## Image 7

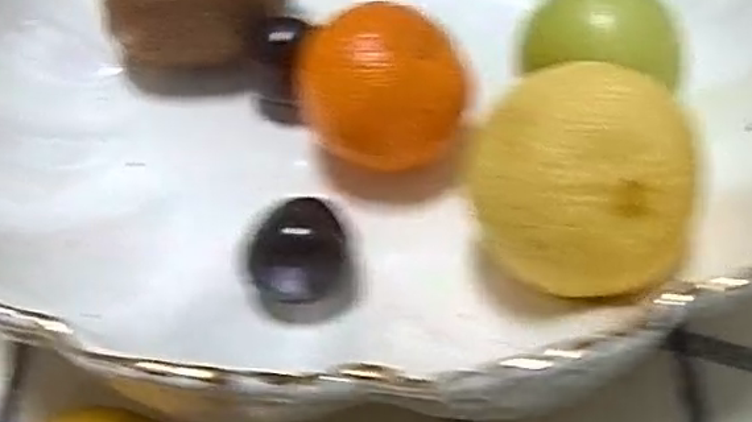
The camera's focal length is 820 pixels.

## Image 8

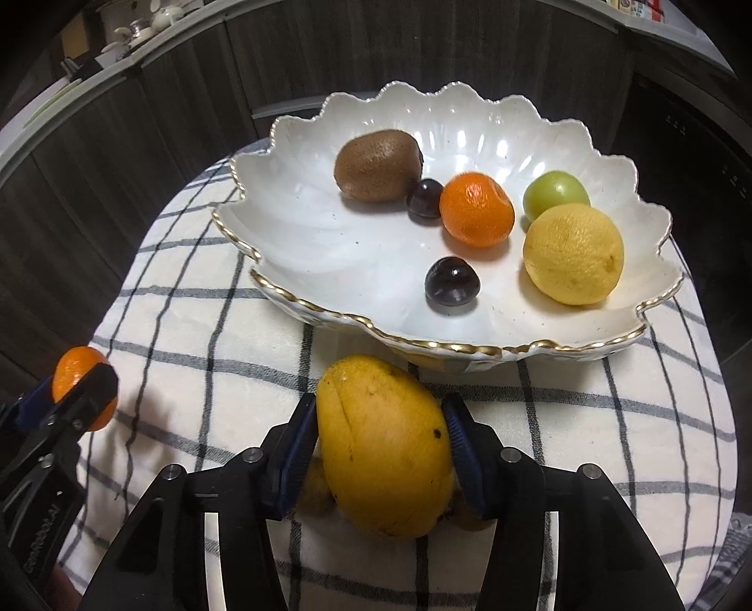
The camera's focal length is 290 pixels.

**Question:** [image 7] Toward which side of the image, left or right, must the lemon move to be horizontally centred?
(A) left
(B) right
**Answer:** (A) left

